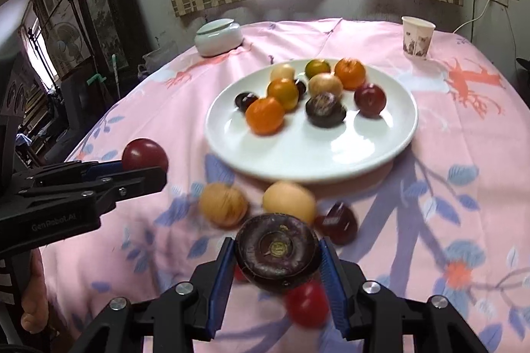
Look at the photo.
Which is at a greater distance from the camera, the dark brown round fruit at (x=276, y=249) or the white oval plate?
the white oval plate
How wide is the dark brown round fruit at (x=276, y=249), so I know how far to open the claw, in metres?
0.039m
Which sits in front relative to the camera, the pink floral cloth or the paper cup?
the pink floral cloth
